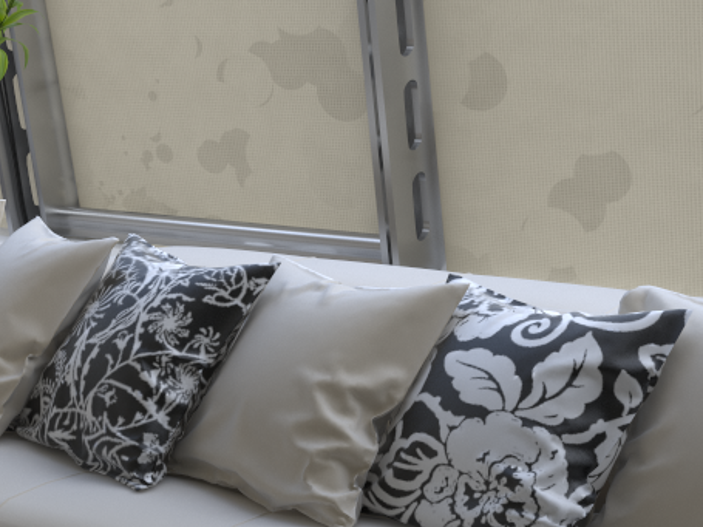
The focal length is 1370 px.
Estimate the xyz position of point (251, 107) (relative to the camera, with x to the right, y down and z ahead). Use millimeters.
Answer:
(-333, -518, 4520)

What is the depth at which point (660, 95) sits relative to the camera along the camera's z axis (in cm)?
388

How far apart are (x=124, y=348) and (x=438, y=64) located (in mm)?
1647

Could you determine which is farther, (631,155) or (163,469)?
(631,155)

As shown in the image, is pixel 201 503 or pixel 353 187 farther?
pixel 353 187

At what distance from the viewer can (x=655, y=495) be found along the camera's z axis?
2.48 metres

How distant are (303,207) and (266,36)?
59 cm

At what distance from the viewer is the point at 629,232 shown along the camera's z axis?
4.09m

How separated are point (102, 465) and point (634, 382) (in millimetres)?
1124

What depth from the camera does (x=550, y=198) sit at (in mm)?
4160

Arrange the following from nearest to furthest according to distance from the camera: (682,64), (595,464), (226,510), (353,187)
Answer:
(595,464) < (226,510) < (682,64) < (353,187)

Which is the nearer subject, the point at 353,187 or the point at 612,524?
the point at 612,524

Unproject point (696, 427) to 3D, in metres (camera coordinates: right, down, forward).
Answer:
(0.60, 0.28, 2.47)

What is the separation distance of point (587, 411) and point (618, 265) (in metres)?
1.68

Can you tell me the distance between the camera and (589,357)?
254 centimetres

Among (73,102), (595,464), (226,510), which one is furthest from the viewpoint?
(73,102)

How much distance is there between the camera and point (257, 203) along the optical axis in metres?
4.66

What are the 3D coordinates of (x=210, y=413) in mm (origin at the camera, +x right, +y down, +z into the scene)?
(-292, 308, 2856)

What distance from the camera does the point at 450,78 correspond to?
4.15 metres

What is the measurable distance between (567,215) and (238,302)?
152cm

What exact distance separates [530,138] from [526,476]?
5.97ft

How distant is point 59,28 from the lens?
4.76 metres

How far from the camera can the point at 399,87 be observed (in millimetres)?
4089
